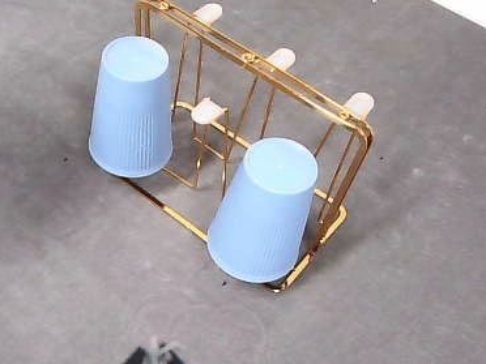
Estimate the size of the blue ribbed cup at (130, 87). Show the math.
Physical size ≈ 12.8 cm
Edge pixels: (130, 37), (130, 176)
Apparent size = 176 - 37 = 139 px
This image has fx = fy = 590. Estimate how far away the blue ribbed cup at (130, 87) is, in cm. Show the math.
Distance from the camera = focal length * physical size / apparent size = 590 * 12.8 / 139 = 54.3 cm
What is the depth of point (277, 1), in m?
0.77
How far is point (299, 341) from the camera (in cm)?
52.5
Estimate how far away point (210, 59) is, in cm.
70.3
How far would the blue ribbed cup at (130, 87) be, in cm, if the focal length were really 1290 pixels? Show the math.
Distance from the camera = focal length * physical size / apparent size = 1290 * 12.8 / 139 = 118.8 cm
